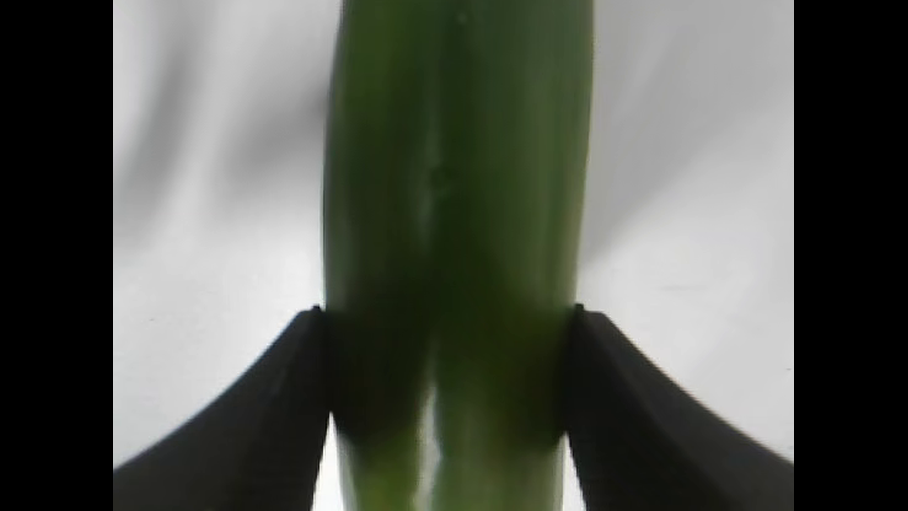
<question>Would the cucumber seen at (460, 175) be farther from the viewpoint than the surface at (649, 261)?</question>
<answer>no</answer>
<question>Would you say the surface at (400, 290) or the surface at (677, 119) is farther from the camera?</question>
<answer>the surface at (677, 119)</answer>
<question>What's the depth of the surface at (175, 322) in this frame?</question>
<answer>around 6.7 inches</answer>
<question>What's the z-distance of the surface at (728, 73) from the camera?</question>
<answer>around 5.7 inches</answer>
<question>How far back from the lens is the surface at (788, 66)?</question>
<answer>around 5.6 inches</answer>
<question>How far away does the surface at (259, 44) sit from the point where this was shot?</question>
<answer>around 5.6 inches</answer>
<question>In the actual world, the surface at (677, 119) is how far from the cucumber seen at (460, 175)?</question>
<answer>around 3.2 inches</answer>
